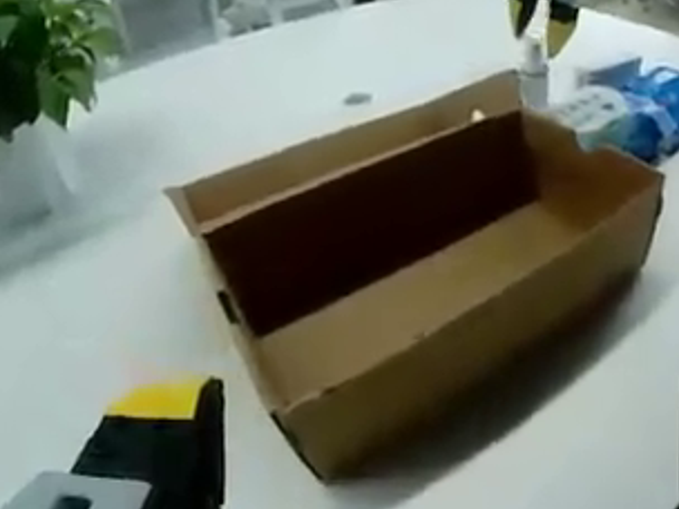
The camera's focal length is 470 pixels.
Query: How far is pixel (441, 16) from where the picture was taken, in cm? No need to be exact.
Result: ~95 centimetres
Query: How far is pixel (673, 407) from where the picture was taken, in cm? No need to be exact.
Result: ~24 centimetres
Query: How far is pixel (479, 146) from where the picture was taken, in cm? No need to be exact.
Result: ~38 centimetres
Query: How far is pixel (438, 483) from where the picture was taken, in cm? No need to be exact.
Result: ~25 centimetres
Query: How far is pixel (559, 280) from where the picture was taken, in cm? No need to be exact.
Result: ~25 centimetres
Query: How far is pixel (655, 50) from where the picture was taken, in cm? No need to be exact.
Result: ~67 centimetres
